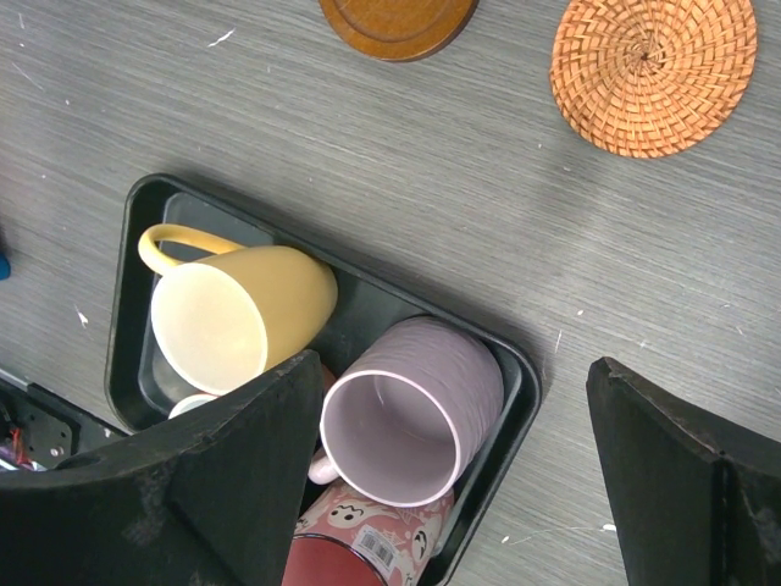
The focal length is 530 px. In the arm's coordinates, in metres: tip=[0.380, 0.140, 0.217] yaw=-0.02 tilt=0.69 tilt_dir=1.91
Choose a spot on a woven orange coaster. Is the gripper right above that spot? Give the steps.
Woven orange coaster: pixel (652, 64)
Going straight down, the gripper lands at: (547, 256)
Offset right in the image ≈ 0.056 m
Offset up in the image ≈ 0.111 m
Image right, in the arm's axes = (cos(yaw), sin(yaw)) = (cos(-0.02), sin(-0.02)) = (1.000, -0.020)
Image up, in the arm's axes = (-sin(yaw), cos(yaw)) = (0.020, 1.000)
Move = offset right * image right + offset up * image up = 0.056 * (1.000, -0.020) + 0.111 * (0.020, 1.000) = (0.058, 0.110) m
Goal = tip + move = (0.380, 0.140) + (0.058, 0.110) = (0.438, 0.250) m
Distance to move = sqrt(0.058^2 + 0.110^2) = 0.124 m
Lined up (within 0.02 m)? 0.124 >= 0.02, so no
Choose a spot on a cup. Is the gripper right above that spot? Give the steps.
Cup: pixel (389, 424)
Going straight down, the gripper lands at: (547, 256)
Offset right in the image ≈ -0.106 m
Offset up in the image ≈ -0.122 m
Image right, in the arm's axes = (cos(yaw), sin(yaw)) = (cos(-0.02), sin(-0.02)) = (1.000, -0.020)
Image up, in the arm's axes = (-sin(yaw), cos(yaw)) = (0.020, 1.000)
Move = offset right * image right + offset up * image up = -0.106 * (1.000, -0.020) + (-0.122) * (0.020, 1.000) = (-0.108, -0.120) m
Goal = tip + move = (0.380, 0.140) + (-0.108, -0.120) = (0.272, 0.020) m
Distance to move = sqrt((-0.108)^2 + (-0.120)^2) = 0.161 m
Lined up (within 0.02 m)? 0.161 >= 0.02, so no
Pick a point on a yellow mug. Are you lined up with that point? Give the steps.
Yellow mug: pixel (243, 302)
Going straight down, the gripper lands at: (547, 256)
Offset right in the image ≈ -0.155 m
Offset up in the image ≈ -0.017 m
Image right, in the arm's axes = (cos(yaw), sin(yaw)) = (cos(-0.02), sin(-0.02)) = (1.000, -0.020)
Image up, in the arm's axes = (-sin(yaw), cos(yaw)) = (0.020, 1.000)
Move = offset right * image right + offset up * image up = -0.155 * (1.000, -0.020) + (-0.017) * (0.020, 1.000) = (-0.155, -0.014) m
Goal = tip + move = (0.380, 0.140) + (-0.155, -0.014) = (0.225, 0.126) m
Distance to move = sqrt((-0.155)^2 + (-0.014)^2) = 0.156 m
Lined up (within 0.02 m)? 0.156 >= 0.02, so no
